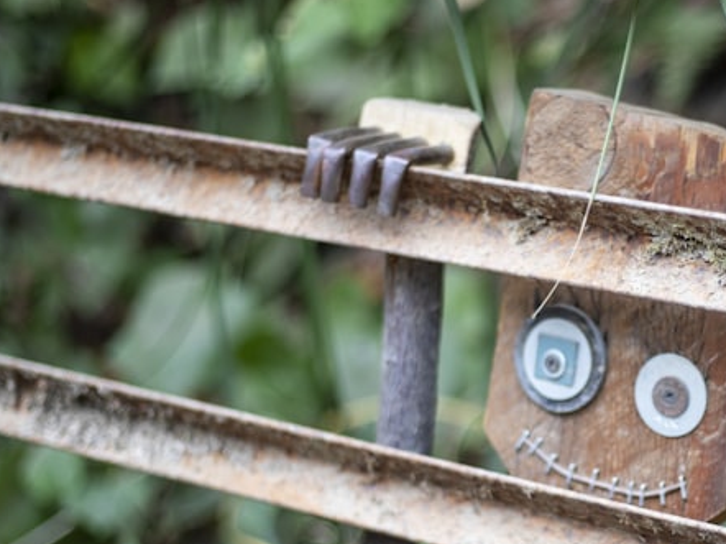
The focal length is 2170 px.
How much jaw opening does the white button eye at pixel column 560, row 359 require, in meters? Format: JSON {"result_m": 0.036}
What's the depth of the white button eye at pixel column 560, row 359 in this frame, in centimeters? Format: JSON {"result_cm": 72.3}
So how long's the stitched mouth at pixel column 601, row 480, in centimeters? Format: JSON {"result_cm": 5.8}
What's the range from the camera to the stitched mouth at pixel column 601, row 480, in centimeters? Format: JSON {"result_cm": 72.4}
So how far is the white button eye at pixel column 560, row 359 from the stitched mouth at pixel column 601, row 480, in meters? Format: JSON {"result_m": 0.043}
